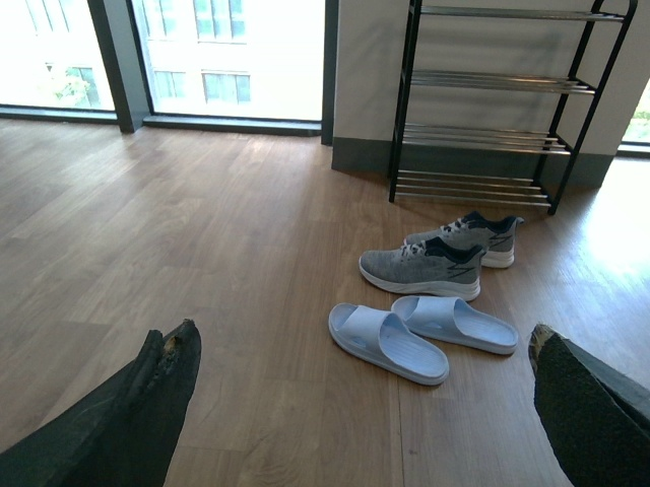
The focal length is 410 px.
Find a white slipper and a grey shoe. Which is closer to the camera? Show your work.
White slipper: pixel (371, 334), depth ≈ 69.4 cm
Grey shoe: pixel (428, 268), depth ≈ 84.0 cm
Comparison: 69.4 < 84.0
Closer to the camera: white slipper
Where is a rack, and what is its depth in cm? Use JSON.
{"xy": [546, 142], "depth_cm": 126.6}
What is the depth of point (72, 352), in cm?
70.2
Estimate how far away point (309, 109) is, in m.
1.852
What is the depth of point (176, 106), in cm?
192.6
